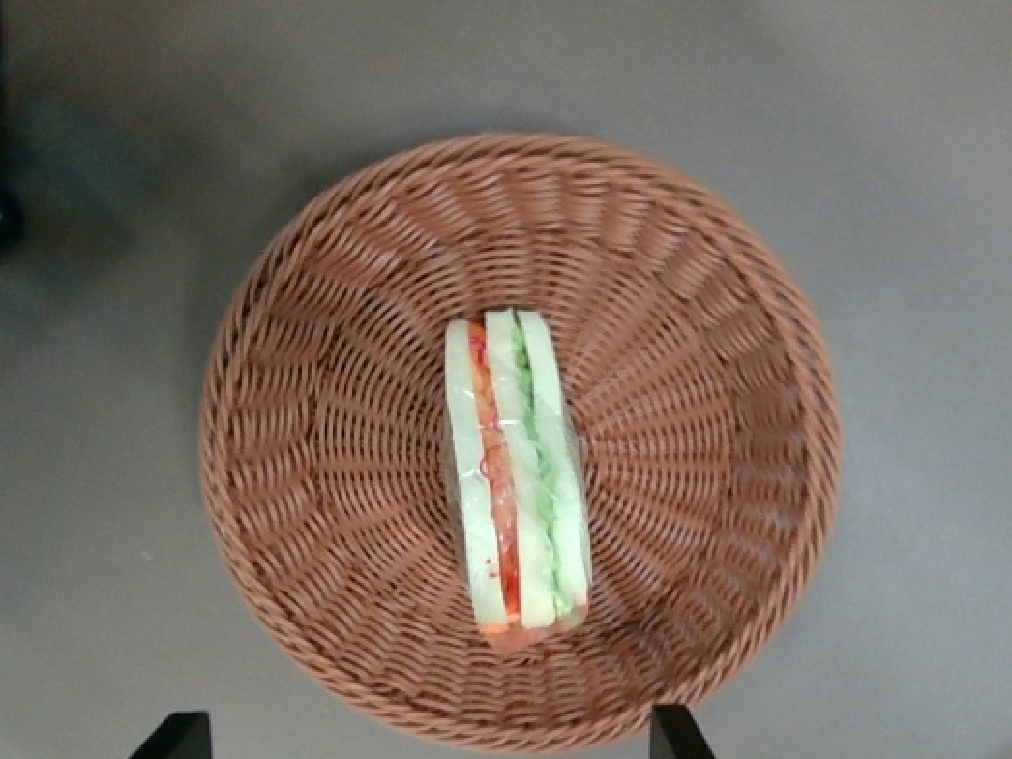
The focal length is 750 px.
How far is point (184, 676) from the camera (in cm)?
43.2
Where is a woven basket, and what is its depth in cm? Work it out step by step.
Pixel: (697, 382)
Edge pixels: (202, 443), (838, 443)
Apparent size = 838 - 202 = 636 px
True size: about 28.8 cm
Depth = focal length * true size / apparent size = 750 * 28.8 / 636 = 34.0 cm
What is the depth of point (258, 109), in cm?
35.5
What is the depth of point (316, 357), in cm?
36.8
